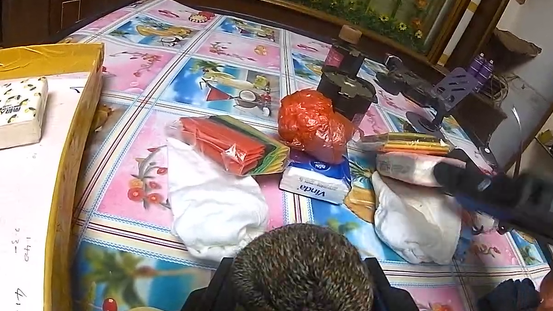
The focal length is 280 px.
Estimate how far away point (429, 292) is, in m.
0.193
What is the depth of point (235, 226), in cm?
13.7
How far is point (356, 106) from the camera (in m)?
0.265
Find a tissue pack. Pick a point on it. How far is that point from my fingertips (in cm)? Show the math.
Where the fingertips would meet: pixel (299, 263), depth ≈ 13.1 cm
Tissue pack: pixel (310, 178), depth ≈ 20.8 cm
Ahead = object depth - fingertip depth = 20.8 - 13.1 = 7.7 cm
Right of the fingertips ≈ 0.8 cm
Down from the fingertips ≈ -4.3 cm
Straight-line distance = sqrt(ahead^2 + right^2 + down^2) = sqrt(7.7^2 + 0.8^2 + (-4.3)^2) = 8.9 cm
